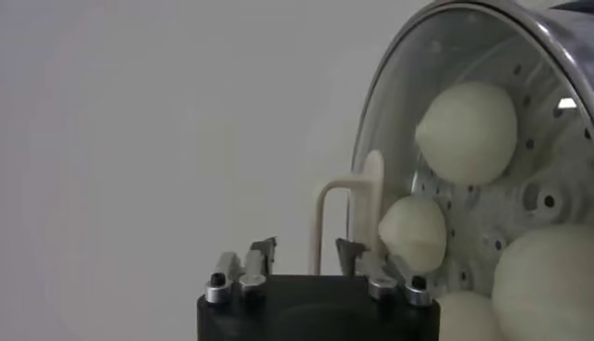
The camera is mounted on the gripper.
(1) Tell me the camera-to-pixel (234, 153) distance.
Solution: around 0.495 meters
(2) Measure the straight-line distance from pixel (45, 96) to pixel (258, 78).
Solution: around 0.338 meters
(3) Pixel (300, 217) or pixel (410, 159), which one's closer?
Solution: pixel (410, 159)
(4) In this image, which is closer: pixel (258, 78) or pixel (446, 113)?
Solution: pixel (446, 113)
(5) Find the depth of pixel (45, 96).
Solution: around 0.478 meters
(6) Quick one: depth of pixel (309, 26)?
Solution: around 0.475 meters
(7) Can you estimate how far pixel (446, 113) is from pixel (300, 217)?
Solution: around 0.335 meters
